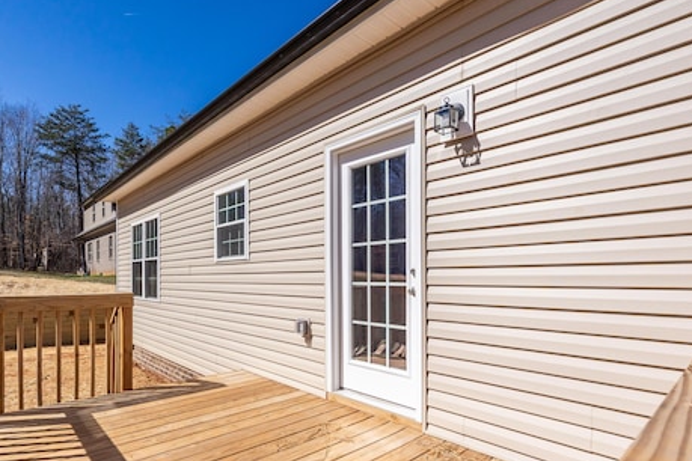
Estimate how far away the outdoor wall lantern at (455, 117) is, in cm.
268.8
